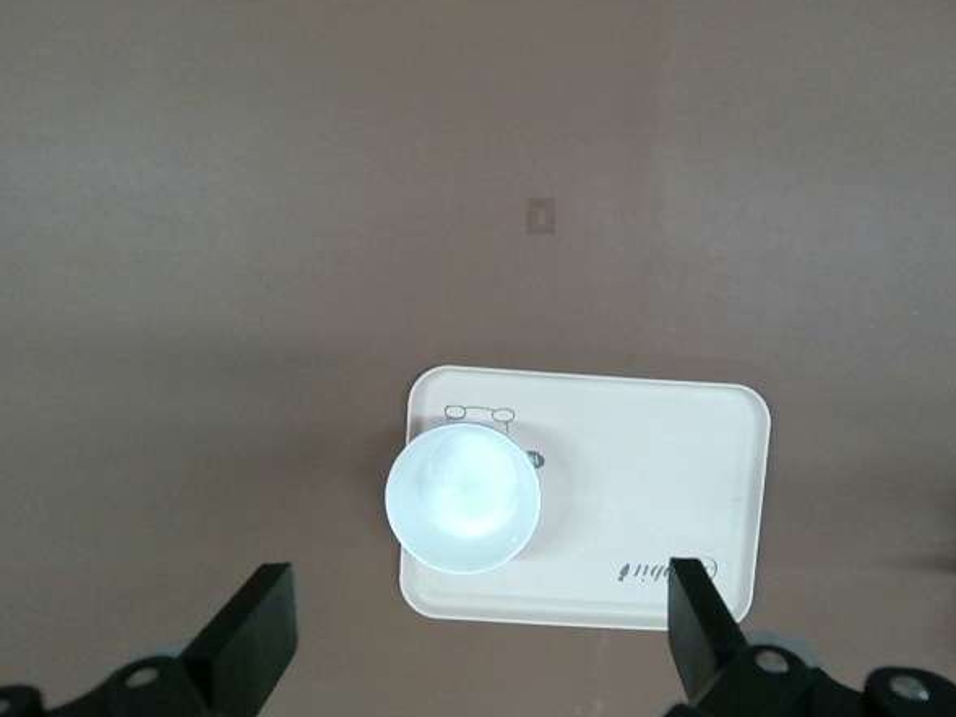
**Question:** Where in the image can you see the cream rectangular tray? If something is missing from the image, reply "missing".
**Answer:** (650,492)

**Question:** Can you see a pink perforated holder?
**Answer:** No.

